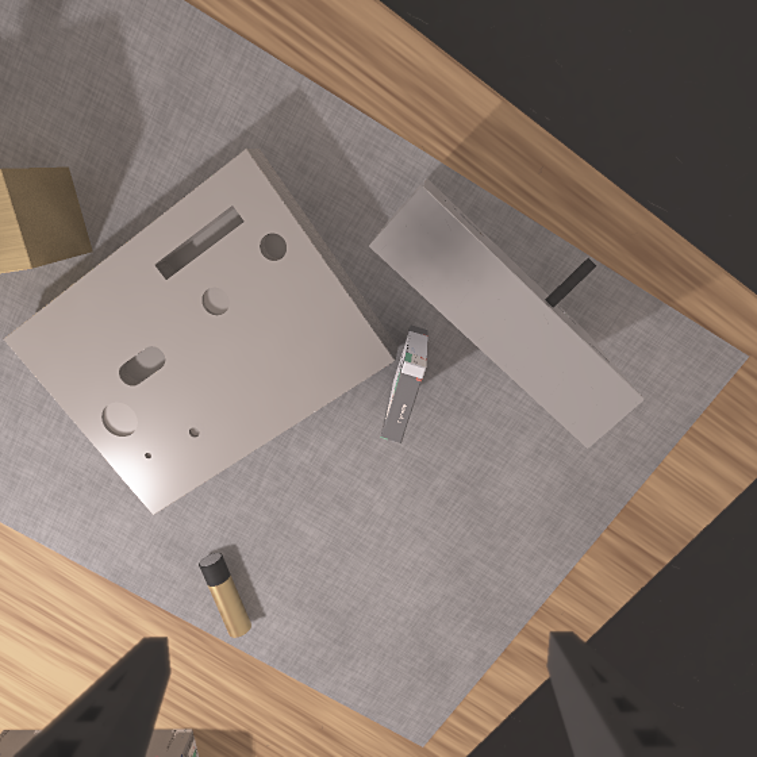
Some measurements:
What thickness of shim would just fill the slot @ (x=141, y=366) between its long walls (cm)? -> approximately 1.6 centimeters
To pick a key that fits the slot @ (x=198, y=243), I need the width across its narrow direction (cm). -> approximately 1.1 centimeters
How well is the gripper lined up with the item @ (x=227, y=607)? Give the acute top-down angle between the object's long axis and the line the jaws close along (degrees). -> approximately 73°
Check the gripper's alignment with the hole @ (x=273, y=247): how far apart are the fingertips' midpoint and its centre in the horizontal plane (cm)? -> approximately 8.9 centimeters
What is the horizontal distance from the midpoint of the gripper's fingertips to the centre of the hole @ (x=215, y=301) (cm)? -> approximately 12.4 centimeters
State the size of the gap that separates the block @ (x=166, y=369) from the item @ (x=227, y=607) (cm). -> approximately 5.5 centimeters
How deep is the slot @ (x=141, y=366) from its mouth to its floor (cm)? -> approximately 1.1 centimeters
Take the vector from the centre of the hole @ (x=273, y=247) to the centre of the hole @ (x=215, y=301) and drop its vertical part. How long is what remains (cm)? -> approximately 5.1 centimeters
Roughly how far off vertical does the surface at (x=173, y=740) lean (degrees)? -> approximately 0°
